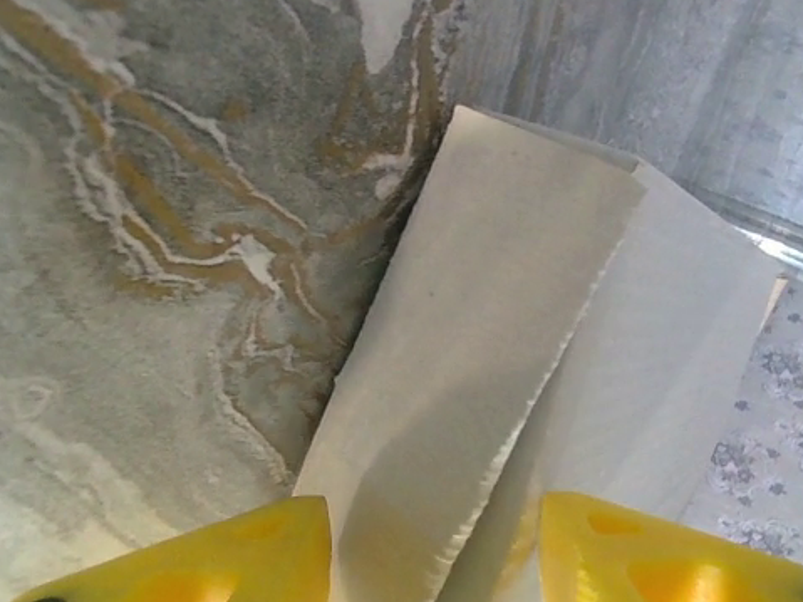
- Give the distance from the end effector fingertips to the paper box located at (x=497, y=314). Measure in mm. No need to be exact.
- about 33 millimeters
